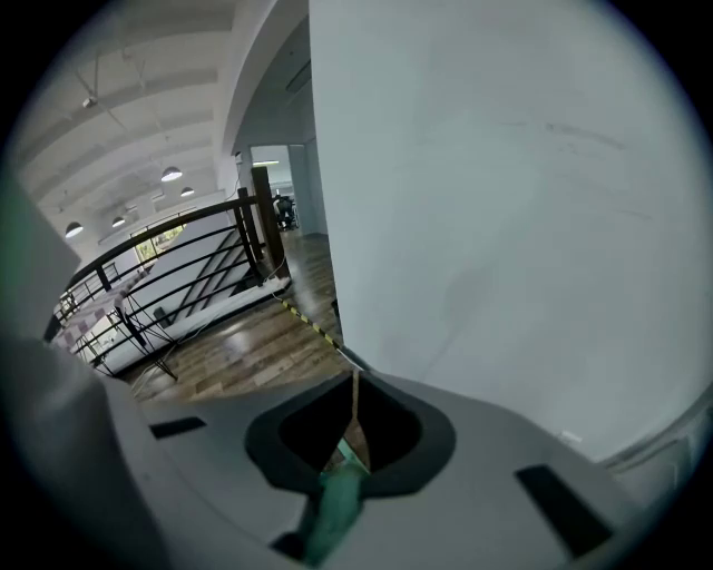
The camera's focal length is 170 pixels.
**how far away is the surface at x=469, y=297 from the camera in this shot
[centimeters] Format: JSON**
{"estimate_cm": 34.4}

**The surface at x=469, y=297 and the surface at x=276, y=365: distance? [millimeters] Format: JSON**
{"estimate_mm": 1128}

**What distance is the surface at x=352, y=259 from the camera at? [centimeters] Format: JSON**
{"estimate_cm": 61.7}

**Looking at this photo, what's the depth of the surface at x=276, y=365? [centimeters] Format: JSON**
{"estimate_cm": 98.3}

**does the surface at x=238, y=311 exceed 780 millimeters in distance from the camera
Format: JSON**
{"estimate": true}

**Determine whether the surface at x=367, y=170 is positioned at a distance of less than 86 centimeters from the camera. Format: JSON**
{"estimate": true}

